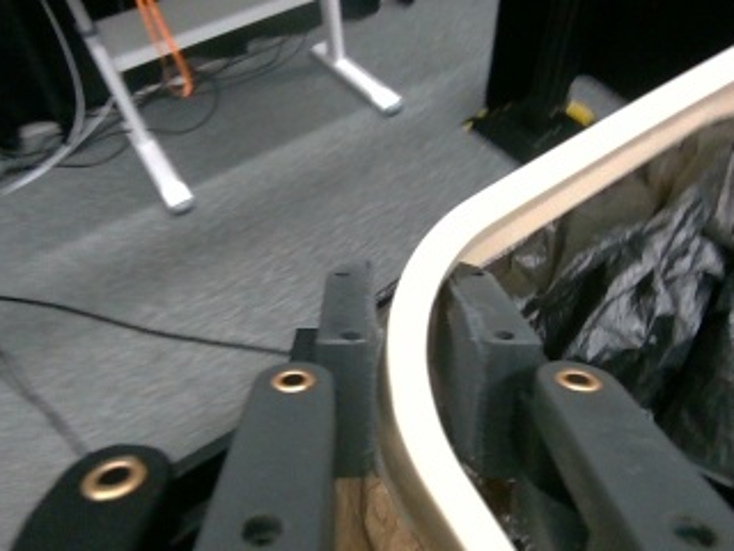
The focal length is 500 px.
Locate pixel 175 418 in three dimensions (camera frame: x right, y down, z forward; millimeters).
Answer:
(-414, 310, 1062)

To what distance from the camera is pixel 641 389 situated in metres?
0.102

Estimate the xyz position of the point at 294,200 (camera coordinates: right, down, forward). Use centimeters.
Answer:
(-20.8, -21.4, 142.5)

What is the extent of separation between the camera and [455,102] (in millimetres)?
1659

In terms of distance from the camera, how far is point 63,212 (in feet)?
4.757

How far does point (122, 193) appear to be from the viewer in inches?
58.24

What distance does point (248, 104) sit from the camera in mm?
1707

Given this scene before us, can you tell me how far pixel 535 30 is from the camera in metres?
1.293

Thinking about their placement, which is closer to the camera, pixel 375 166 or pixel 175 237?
pixel 175 237

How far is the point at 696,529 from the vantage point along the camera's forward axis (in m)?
0.045

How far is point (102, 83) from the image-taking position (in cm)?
158.3

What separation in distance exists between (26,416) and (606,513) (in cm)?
132.2

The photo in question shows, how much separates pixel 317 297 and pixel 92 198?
2.630 feet

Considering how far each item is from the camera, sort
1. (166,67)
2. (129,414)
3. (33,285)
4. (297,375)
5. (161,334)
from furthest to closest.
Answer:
(166,67), (33,285), (161,334), (129,414), (297,375)

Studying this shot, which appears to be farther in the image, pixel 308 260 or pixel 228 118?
pixel 228 118

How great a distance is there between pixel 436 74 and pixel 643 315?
5.958 ft

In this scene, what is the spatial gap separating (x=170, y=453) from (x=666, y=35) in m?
1.466

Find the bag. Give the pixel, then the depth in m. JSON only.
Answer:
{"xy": [673, 299], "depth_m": 0.108}
